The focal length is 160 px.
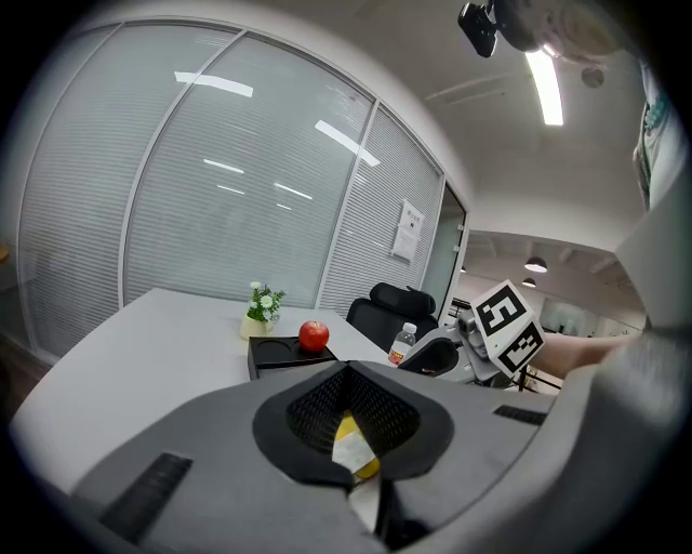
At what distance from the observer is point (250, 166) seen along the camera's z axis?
0.650 metres

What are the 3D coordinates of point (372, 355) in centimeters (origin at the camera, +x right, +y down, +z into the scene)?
(9.8, 30.8, 60.6)

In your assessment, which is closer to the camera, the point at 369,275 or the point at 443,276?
the point at 369,275

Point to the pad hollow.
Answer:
[347, 432]

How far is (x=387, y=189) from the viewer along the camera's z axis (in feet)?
3.817

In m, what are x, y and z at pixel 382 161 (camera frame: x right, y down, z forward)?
(0.263, -0.890, 1.080)

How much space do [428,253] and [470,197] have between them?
1.424 metres

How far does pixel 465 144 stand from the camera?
168.1cm

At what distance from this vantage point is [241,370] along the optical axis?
1.103 feet

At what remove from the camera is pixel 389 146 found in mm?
1088

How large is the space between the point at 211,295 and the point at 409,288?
1372 mm

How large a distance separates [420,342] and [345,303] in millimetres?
937

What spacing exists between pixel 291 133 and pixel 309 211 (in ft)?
1.538

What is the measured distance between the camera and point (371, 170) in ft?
3.433

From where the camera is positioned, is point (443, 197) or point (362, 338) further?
point (443, 197)

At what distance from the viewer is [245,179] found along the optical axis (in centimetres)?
65.9

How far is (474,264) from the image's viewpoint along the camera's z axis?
429.2 centimetres
